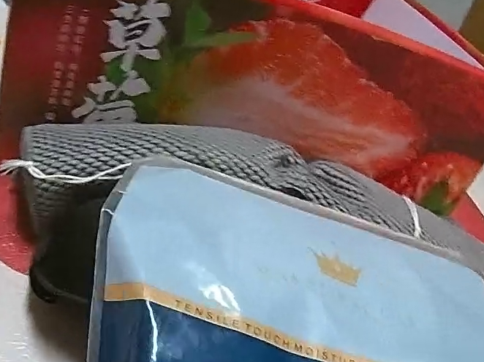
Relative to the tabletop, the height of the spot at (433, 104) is 10 cm.
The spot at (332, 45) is 11 cm above the tabletop.
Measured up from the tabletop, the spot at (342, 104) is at 8 cm.
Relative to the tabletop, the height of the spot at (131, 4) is 11 cm.
